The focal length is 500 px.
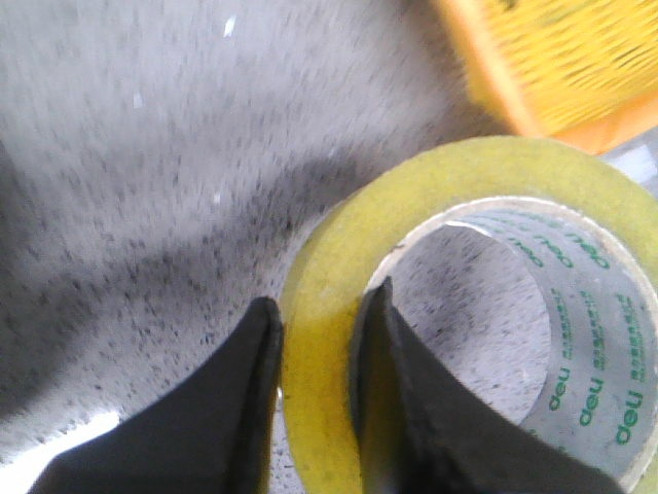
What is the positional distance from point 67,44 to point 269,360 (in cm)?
18.6

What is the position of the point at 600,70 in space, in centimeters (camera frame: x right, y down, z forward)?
(13.7, -7.8, 25.7)

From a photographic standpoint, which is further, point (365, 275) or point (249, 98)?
point (249, 98)

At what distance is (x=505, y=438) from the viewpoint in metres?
0.069

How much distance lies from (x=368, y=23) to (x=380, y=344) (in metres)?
0.199

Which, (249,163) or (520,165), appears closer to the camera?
(520,165)

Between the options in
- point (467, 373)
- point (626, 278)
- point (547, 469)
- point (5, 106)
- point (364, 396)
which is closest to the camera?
point (547, 469)

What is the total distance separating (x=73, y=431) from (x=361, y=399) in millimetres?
145

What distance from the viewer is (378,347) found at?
0.329ft

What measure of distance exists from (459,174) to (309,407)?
63 millimetres

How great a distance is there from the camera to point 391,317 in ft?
0.338

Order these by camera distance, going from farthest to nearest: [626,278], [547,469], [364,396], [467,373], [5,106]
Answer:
[467,373] > [5,106] > [626,278] > [364,396] > [547,469]

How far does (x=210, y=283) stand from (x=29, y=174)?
0.276 feet

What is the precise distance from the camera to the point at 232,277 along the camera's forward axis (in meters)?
0.222

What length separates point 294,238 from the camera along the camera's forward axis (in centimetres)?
23.2

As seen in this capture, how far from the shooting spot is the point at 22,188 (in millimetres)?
204

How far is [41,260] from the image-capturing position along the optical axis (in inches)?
7.96

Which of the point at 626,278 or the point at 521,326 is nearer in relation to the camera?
the point at 626,278

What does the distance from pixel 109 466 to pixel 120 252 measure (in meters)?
0.168

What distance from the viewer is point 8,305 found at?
0.647 feet

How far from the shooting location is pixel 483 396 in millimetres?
248

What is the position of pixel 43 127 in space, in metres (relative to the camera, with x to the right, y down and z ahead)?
(-0.117, -0.040, 0.209)

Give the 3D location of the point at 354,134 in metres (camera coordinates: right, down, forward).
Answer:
(0.012, -0.044, 0.246)
